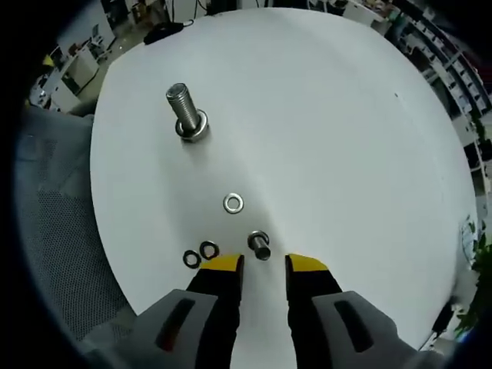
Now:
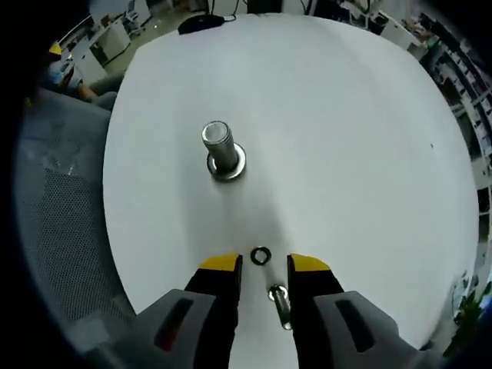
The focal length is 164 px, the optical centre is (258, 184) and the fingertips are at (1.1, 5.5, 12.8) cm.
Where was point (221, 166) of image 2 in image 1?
[187, 128]
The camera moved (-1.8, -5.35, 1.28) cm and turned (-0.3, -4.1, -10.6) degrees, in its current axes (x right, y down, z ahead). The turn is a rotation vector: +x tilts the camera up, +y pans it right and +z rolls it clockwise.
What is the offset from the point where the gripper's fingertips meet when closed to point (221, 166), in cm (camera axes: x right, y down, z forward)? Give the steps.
Same point in image 1: (187, 128)
Lens distortion: too large to triangulate
Estimated depth ≈ 13.5 cm
Right of the camera = (x − centre x) × depth / focal length = (221 − 258) × 13.5 / 164 = -3.0 cm
Down from the camera = (y − centre y) × depth / focal length = (166 − 184) × 13.5 / 164 = -1.5 cm
From the fingertips = (right, down, depth) − fingertips = (-3.0, -1.5, 13.5) − (1.1, 5.5, 12.8) = (-4.1, -7.0, 0.7) cm
Between the fingers? no
